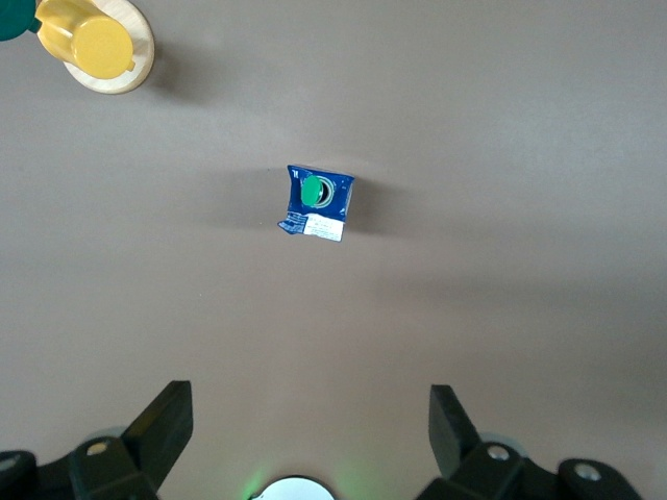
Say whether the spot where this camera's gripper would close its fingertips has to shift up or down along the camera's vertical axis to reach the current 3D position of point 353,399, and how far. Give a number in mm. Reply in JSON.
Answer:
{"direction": "down", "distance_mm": 183}

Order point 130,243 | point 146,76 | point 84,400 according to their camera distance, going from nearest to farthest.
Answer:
point 146,76 → point 130,243 → point 84,400

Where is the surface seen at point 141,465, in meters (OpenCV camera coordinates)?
(-0.056, 0.060, 0.114)

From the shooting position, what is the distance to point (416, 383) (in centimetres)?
67.4

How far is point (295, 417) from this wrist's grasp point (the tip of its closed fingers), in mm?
572

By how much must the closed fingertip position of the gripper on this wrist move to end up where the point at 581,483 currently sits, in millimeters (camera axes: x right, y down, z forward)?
(67, -9, -72)

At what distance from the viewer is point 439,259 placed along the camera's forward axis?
0.63 m

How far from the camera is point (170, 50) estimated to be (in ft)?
1.86

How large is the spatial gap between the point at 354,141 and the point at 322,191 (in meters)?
0.21

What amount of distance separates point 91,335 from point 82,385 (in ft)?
0.31

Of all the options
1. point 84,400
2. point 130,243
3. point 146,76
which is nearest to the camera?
point 146,76

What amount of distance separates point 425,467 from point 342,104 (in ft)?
2.04

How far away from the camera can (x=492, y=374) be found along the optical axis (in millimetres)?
668

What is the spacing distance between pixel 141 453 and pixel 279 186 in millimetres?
519

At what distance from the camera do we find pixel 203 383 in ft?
2.23

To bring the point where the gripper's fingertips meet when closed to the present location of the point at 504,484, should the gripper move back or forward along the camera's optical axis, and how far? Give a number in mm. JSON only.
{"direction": "back", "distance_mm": 72}

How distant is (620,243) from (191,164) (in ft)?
2.19

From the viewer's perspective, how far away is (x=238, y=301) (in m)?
0.65

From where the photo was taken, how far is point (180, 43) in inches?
22.27

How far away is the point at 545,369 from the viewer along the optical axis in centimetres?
66.5

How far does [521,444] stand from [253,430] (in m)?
0.47

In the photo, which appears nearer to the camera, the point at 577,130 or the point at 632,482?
the point at 577,130

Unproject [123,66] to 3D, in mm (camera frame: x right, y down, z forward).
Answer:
(-239, -211, 449)

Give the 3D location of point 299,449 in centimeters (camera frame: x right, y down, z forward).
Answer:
(-6.5, 34.1, 70.3)

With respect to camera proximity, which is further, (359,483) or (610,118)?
(359,483)

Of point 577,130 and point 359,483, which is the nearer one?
point 577,130

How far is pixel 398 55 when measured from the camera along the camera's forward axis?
56.6 cm
